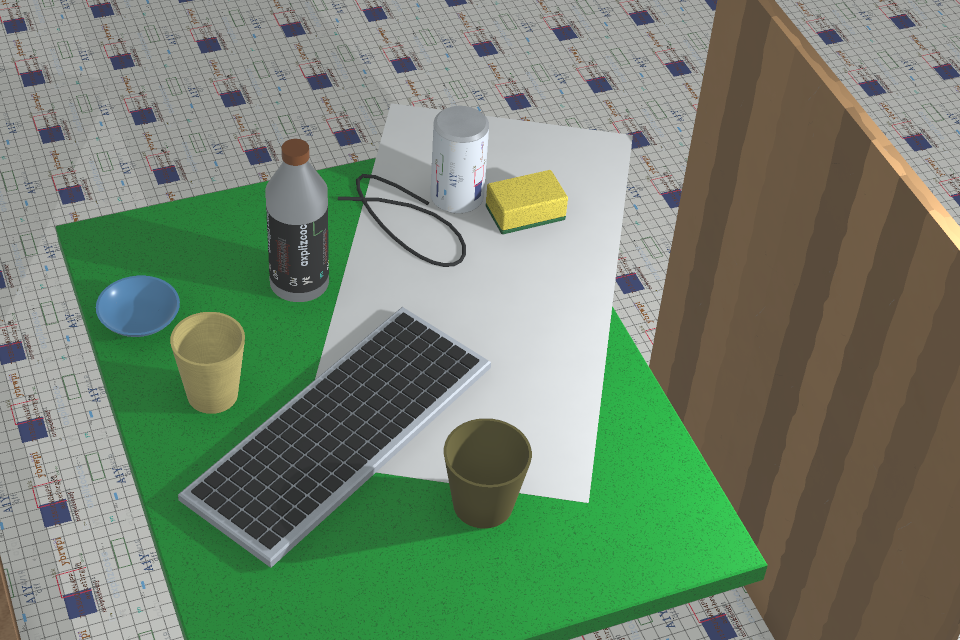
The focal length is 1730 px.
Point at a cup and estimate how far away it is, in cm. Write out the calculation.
Position in the image: (486, 464)
Edge pixels: (481, 419), (500, 523)
Size in pixels = √((500 - 481)² + (523 - 419)²) = 106 px
Physical size ≈ 10.9 cm
Distance = focal length · physical size / size in pixels = 1730 · 10.9 / 106 = 177.9 cm
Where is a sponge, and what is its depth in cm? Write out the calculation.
Position in the image: (526, 201)
Edge pixels: (488, 210), (565, 193)
Size in pixels = √((565 - 488)² + (210 - 193)²) = 79 px
Physical size ≈ 9.6 cm
Distance = focal length · physical size / size in pixels = 1730 · 9.6 / 79 = 210.2 cm
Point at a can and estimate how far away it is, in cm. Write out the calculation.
Position in the image: (459, 159)
Edge pixels: (457, 213), (462, 106)
Size in pixels = √((462 - 457)² + (213 - 106)²) = 107 px
Physical size ≈ 13.2 cm
Distance = focal length · physical size / size in pixels = 1730 · 13.2 / 107 = 213.4 cm
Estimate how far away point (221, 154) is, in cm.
318.0
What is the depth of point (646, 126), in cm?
330.1
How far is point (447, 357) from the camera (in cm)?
192.9
